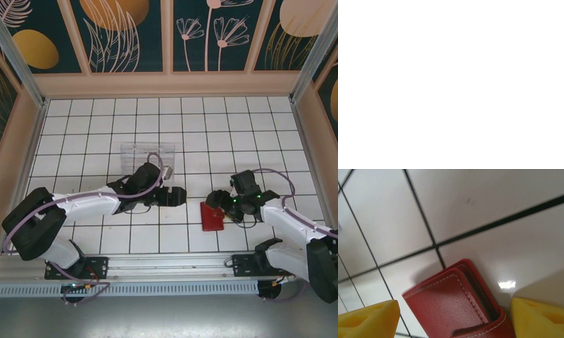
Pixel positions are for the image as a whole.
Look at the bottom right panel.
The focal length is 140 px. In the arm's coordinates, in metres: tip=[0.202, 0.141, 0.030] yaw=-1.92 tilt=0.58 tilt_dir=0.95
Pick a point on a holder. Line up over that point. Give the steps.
Holder: at (444, 306)
Where the gripper would land: (455, 304)
Offset right in the image: about -0.010 m
Offset up in the image: about -0.005 m
Image right, in the arm's axes = (cos(yaw), sin(yaw)) = (cos(-1.92), sin(-1.92)) = (-0.342, -0.940)
Image up, in the arm's axes = (-sin(yaw), cos(yaw)) = (0.940, -0.342)
Move = offset right * image right + offset up * image up = -0.010 * (-0.342, -0.940) + (-0.005) * (0.940, -0.342) = (-0.001, 0.011) m
Target = tip + move = (0.202, 0.141) + (-0.001, 0.011) = (0.201, 0.152) m
Length of the move = sqrt((-0.001)^2 + 0.011^2) = 0.011 m
Lined up before the move (within 0.02 m)? 0.011 < 0.02, so yes
